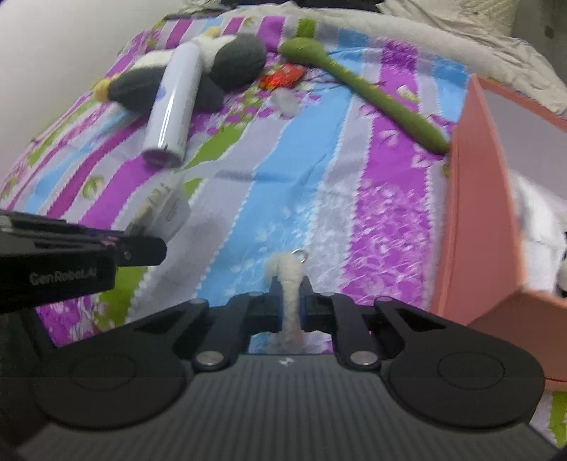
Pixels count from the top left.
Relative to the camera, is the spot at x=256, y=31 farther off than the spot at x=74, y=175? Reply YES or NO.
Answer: YES
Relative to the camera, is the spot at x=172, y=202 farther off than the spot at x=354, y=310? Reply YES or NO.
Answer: YES
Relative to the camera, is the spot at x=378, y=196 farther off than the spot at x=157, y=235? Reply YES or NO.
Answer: YES
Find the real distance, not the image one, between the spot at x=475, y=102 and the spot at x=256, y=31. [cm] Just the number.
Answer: 56.5
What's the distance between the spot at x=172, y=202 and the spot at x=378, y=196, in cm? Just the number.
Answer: 19.8
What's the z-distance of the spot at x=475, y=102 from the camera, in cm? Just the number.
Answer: 20.3
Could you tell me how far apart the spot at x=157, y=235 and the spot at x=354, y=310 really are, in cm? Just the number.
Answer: 15.3
